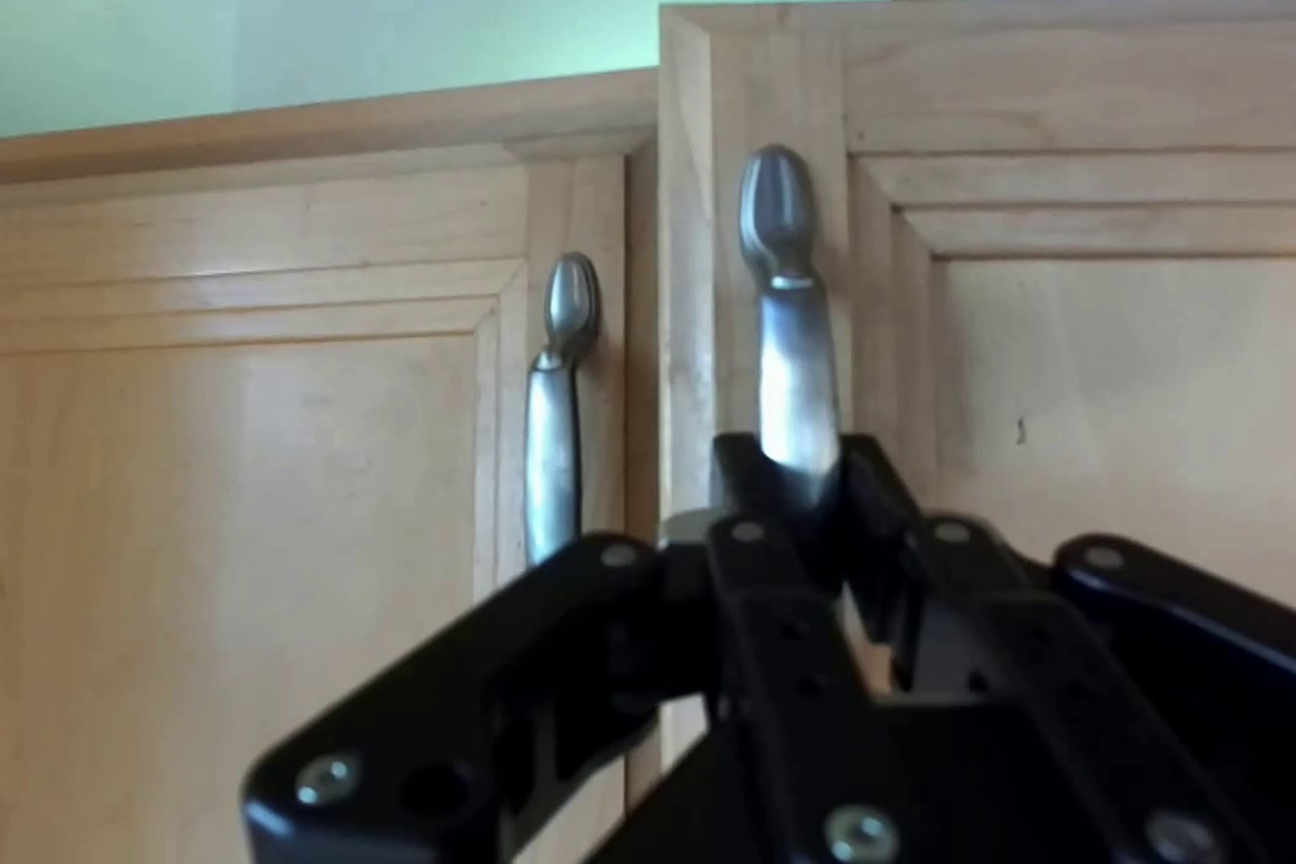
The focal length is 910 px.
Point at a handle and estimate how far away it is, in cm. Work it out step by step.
Position in the image: (800, 425)
Edge pixels: (760, 338), (831, 331)
Size in the image = √((831 - 760)² + (338 - 331)²) = 71 px
True size ≈ 1.3 cm
Distance from the camera = focal length × true size / size in the image = 910 × 1.3 / 71 = 16.7 cm
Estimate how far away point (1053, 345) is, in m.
0.20
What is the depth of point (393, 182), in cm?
26.3
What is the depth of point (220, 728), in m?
0.25
